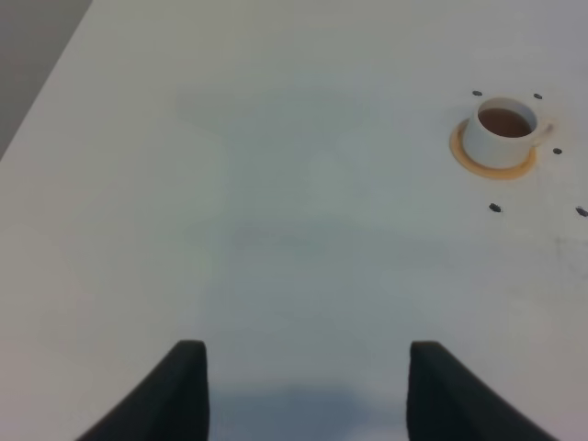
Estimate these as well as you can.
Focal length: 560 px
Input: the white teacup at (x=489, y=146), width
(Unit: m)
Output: 0.052 metres
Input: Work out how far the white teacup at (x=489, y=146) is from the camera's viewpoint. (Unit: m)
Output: 0.432 metres
